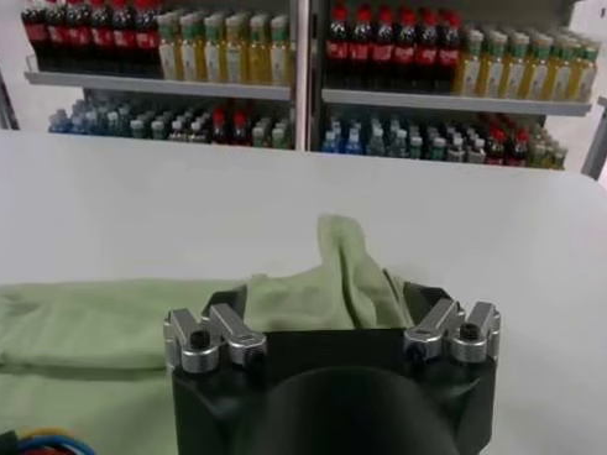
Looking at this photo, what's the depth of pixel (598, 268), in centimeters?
Roughly 36.0 cm.
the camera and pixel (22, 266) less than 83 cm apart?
Yes.
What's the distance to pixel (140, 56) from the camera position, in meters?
Roughly 1.388 m.
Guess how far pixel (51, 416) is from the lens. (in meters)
Roughly 0.233 m.
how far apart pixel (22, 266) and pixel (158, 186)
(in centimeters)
Roughly 17.7 cm.
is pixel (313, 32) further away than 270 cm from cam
No.
